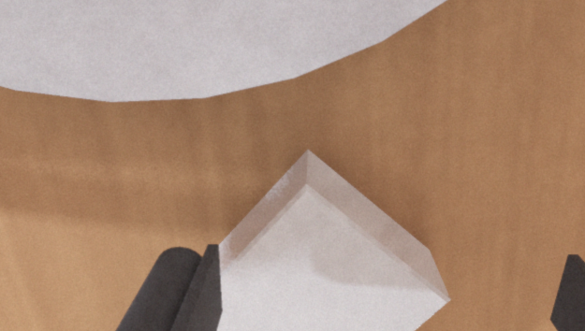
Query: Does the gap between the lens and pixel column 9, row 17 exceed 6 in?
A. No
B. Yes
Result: A
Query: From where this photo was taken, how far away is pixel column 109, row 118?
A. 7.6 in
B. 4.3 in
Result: B
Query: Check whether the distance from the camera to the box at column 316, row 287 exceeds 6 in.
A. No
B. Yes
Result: A
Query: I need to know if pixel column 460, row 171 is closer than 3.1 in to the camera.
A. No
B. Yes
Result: A
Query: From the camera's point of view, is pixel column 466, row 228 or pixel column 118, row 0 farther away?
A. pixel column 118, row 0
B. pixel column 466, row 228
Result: B
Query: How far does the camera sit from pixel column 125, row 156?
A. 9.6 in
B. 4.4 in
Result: B
